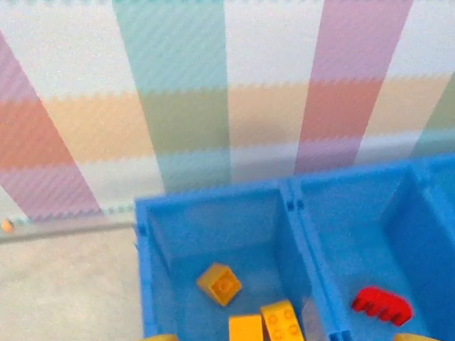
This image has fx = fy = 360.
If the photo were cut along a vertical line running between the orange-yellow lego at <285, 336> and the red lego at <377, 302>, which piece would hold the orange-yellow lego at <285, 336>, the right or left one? Left
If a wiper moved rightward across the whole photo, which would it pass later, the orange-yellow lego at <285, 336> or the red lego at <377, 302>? The red lego
